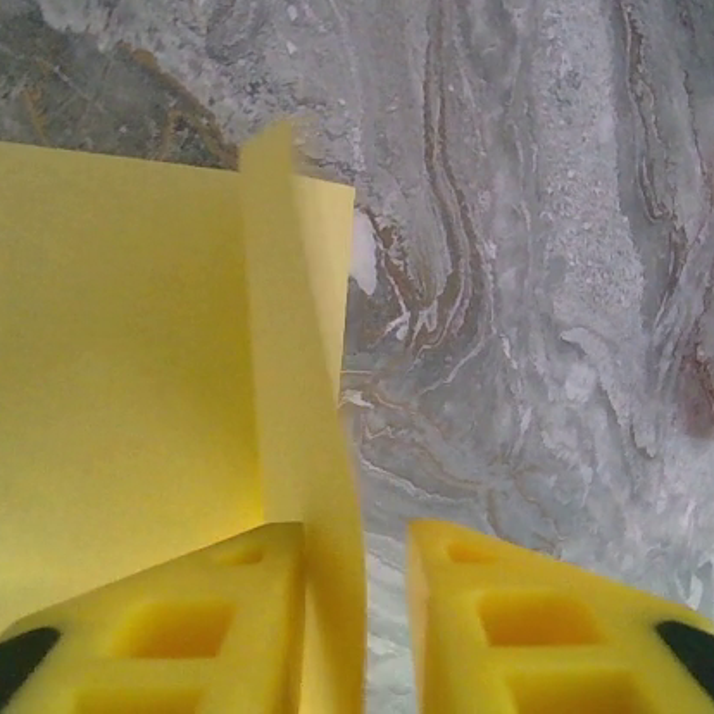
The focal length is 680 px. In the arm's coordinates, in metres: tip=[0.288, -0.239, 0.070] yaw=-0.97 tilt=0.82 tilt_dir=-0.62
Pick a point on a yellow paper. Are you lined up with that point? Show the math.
Yellow paper: at (54, 430)
Spot straight below the gripper: (167, 453)
Offset right in the image ≈ -0.019 m
Offset up in the image ≈ 0.009 m
Image right, in the arm's axes = (cos(yaw), sin(yaw)) = (cos(-0.97), sin(-0.97)) = (0.565, -0.825)
Image up, in the arm's axes = (-sin(yaw), cos(yaw)) = (0.825, 0.565)
Move = offset right * image right + offset up * image up = -0.019 * (0.565, -0.825) + 0.009 * (0.825, 0.565) = (-0.003, 0.021) m
New position = tip + move = (0.288, -0.239) + (-0.003, 0.021) = (0.285, -0.218) m
Distance to move = sqrt((-0.003)^2 + 0.021^2) = 0.021 m
Lined up (within 0.02 m)? 0.021 >= 0.02, so no
